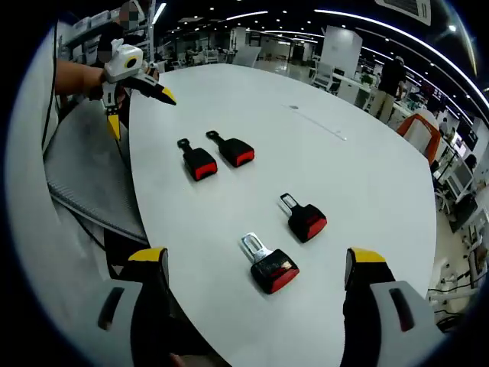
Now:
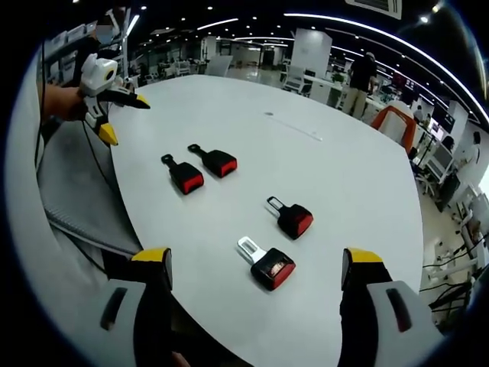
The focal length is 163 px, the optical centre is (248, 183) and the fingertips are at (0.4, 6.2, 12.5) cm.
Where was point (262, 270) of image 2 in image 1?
[263, 272]
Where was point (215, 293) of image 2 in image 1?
[213, 289]
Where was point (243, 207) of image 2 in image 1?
[254, 201]
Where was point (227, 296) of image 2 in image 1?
[224, 294]
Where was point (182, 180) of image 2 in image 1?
[194, 167]
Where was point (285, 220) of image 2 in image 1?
[296, 221]
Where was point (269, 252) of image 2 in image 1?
[273, 253]
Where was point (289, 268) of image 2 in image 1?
[292, 273]
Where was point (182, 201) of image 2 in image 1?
[192, 188]
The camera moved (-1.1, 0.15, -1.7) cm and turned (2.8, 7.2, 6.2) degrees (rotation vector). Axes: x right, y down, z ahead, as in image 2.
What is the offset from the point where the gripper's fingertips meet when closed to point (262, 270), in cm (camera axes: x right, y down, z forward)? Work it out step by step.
Match in image 1: (263, 272)
Lens distortion: too large to triangulate
Depth ≈ 19.7 cm
Right of the camera ≈ 2.0 cm
Down from the camera ≈ 11.8 cm
Offset = (right, down, depth) - fingertips = (2.0, 11.8, 19.7) - (0.4, 6.2, 12.5) = (1.6, 5.6, 7.2) cm
Is that point where the fingertips would close? no
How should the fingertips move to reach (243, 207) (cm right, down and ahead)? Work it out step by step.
Match in image 1: (254, 201)
Lens distortion: small
With the camera's turn undone = (254, 201) rotated by (-2.8, -7.2, -6.2) degrees = (236, 210)
Shift in x = 236 - 243 = -7 px, too small to triangulate
Depth ≈ 31.1 cm
Right of the camera = (x - centre x) * depth / focal length = (243 - 248) * 31.1 / 163 = -1.0 cm
Down from the camera = (y - centre y) * depth / focal length = (207 - 183) * 31.1 / 163 = 4.6 cm
Offset = (right, down, depth) - fingertips = (-1.0, 4.6, 31.1) - (0.4, 6.2, 12.5) = (-1.4, -1.6, 18.6) cm
Is that point where the fingertips would close? no
